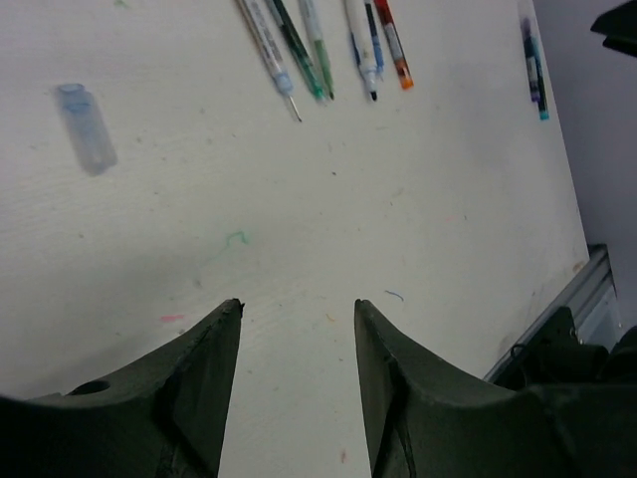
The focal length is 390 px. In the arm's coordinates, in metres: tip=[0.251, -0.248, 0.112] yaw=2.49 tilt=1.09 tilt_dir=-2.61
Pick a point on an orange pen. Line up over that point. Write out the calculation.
Orange pen: pixel (385, 17)
Where the gripper would land: (207, 299)
Offset right in the image: about 0.149 m
Offset up in the image: about 0.247 m
Image right, in the arm's axes = (cos(yaw), sin(yaw)) = (cos(2.49), sin(2.49)) = (-0.795, 0.606)
Image up, in the arm's axes = (-sin(yaw), cos(yaw)) = (-0.606, -0.795)
Move = offset right * image right + offset up * image up = 0.149 * (-0.795, 0.606) + 0.247 * (-0.606, -0.795) = (-0.268, -0.106) m
Target = tip + move = (0.251, -0.248) + (-0.268, -0.106) = (-0.017, -0.354) m
Length of the move = sqrt((-0.268)^2 + (-0.106)^2) = 0.288 m
Lined up before moving (within 0.02 m)? 0.288 >= 0.02, so no
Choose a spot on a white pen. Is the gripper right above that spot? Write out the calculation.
White pen: pixel (363, 39)
Where the gripper would land: (207, 299)
Offset right in the image: about 0.116 m
Offset up in the image: about 0.209 m
Image right, in the arm's axes = (cos(yaw), sin(yaw)) = (cos(2.49), sin(2.49)) = (-0.795, 0.606)
Image up, in the arm's axes = (-sin(yaw), cos(yaw)) = (-0.606, -0.795)
Move = offset right * image right + offset up * image up = 0.116 * (-0.795, 0.606) + 0.209 * (-0.606, -0.795) = (-0.219, -0.096) m
Target = tip + move = (0.251, -0.248) + (-0.219, -0.096) = (0.032, -0.344) m
Length of the move = sqrt((-0.219)^2 + (-0.096)^2) = 0.239 m
Lined up (within 0.02 m)? 0.239 >= 0.02, so no
